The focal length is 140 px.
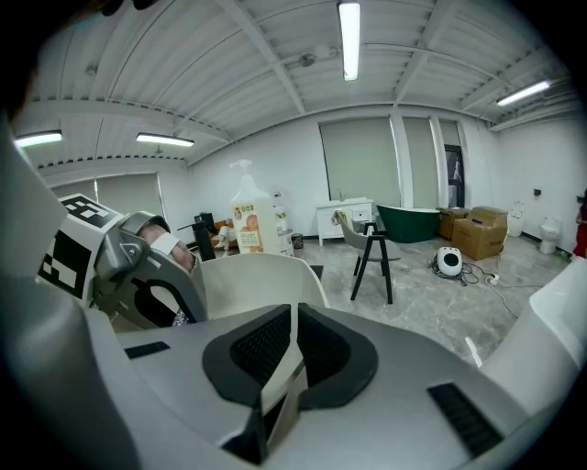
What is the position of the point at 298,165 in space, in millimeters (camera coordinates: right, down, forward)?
(74, -1475, 2737)

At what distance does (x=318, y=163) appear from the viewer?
2636mm

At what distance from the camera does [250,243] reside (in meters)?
0.323

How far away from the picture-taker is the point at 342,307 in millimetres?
1073

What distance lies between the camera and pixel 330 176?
272.2cm

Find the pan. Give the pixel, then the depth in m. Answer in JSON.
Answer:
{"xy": [257, 281], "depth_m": 0.275}

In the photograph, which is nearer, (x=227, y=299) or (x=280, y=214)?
(x=227, y=299)

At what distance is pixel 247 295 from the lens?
0.898 feet

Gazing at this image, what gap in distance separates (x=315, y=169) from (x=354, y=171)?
0.798m

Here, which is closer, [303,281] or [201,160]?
[303,281]

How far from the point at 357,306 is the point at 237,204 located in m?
1.208

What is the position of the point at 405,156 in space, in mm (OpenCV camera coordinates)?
(2228, -1595, 2124)

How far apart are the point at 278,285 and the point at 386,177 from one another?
3192 mm

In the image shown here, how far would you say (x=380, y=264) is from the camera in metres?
1.597

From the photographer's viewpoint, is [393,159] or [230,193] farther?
[230,193]

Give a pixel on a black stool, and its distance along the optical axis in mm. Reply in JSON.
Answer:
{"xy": [372, 253], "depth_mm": 1010}

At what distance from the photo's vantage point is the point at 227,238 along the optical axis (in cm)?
263.0

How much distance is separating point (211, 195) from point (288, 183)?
2.273 meters

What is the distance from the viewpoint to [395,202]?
2520 mm
